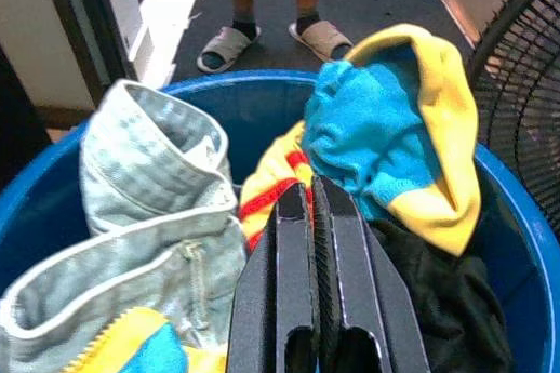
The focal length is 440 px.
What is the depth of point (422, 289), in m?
0.232
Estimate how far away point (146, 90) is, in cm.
31.5
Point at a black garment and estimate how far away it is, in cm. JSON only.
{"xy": [460, 314], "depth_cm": 22.3}
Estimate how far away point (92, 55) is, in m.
1.149
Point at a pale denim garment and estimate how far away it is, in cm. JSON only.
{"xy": [155, 161], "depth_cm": 26.1}
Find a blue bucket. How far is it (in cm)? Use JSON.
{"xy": [35, 221], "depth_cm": 27.4}
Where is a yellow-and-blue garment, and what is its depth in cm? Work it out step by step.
Pixel: (392, 121)
Opposite edges: (315, 89), (472, 156)
Apparent size = √((472 - 315)² + (156 - 89)²) = 171 px
Real size ≈ 11.4 cm
Distance = focal length × real size / apparent size = 440 × 11.4 / 171 = 29.3 cm
